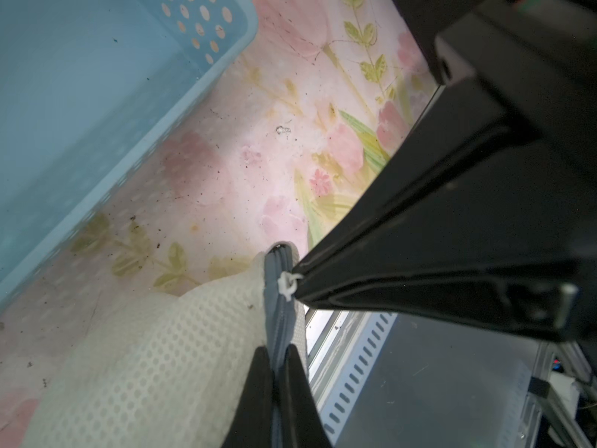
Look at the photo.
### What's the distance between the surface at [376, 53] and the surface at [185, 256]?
34.6 cm

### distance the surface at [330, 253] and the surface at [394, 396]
34.5 cm

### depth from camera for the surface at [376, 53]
35.0 cm

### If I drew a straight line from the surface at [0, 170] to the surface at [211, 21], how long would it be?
17.7 cm

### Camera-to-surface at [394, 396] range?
34.5 cm

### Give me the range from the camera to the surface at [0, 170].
14.9 cm

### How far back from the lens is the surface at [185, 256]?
21.4 cm

